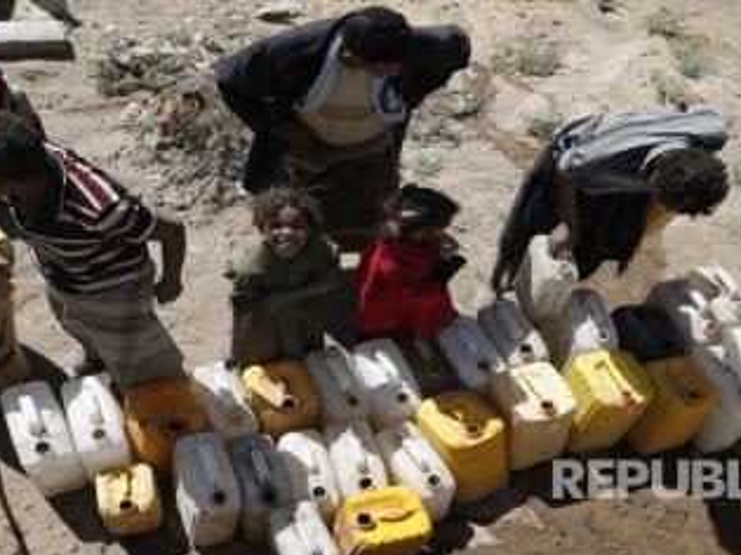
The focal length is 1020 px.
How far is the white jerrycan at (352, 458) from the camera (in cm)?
439.1
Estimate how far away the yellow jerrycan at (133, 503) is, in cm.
420.7
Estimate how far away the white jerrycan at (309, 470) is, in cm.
431.6
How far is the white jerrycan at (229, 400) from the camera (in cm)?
441.8
